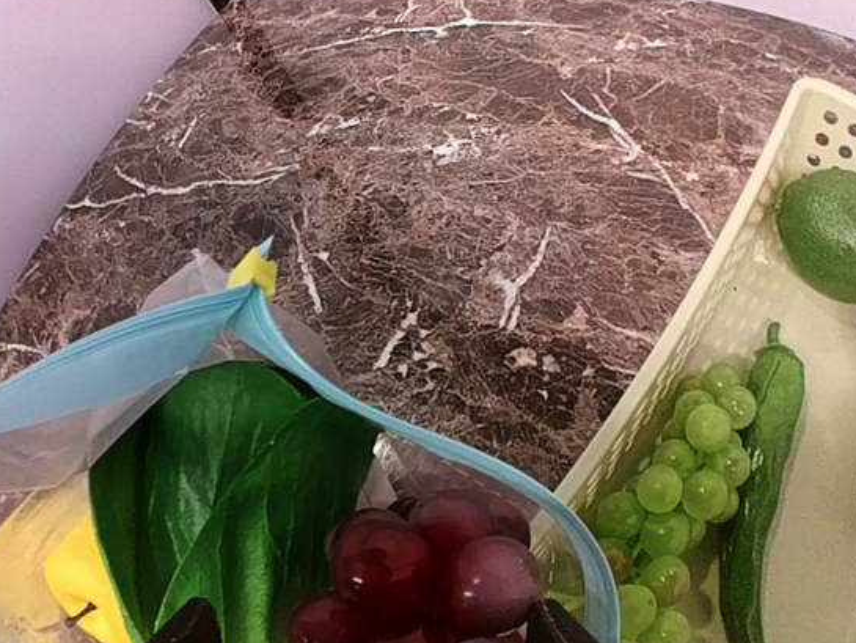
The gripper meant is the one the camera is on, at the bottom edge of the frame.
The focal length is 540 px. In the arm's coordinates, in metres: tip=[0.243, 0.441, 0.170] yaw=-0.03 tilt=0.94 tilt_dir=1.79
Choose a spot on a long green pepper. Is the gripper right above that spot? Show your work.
Long green pepper: at (775, 382)
Where the gripper would land: (375, 629)
Offset right in the picture ≈ 0.144 m
Offset up in the picture ≈ 0.078 m
Picture right, in the arm's axes = (cos(yaw), sin(yaw)) = (cos(-0.03), sin(-0.03)) = (1.000, -0.030)
Picture up, in the arm's axes = (-sin(yaw), cos(yaw)) = (0.030, 1.000)
Move = offset right × picture right + offset up × picture up = 0.144 × (1.000, -0.030) + 0.078 × (0.030, 1.000) = (0.146, 0.074) m
Target = tip + move = (0.243, 0.441) + (0.146, 0.074) = (0.389, 0.515) m
Distance to move = √(0.146² + 0.074²) = 0.164 m
Lined up (within 0.02 m)? 0.164 ≥ 0.02, so no
